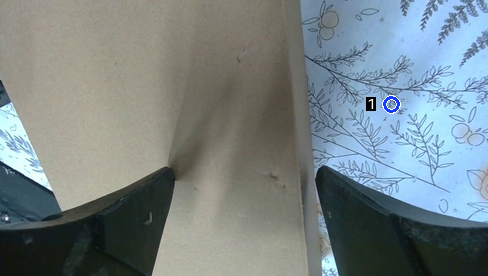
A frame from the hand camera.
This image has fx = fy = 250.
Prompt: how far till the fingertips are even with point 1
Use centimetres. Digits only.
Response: 3.7

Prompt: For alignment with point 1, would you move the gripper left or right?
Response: right

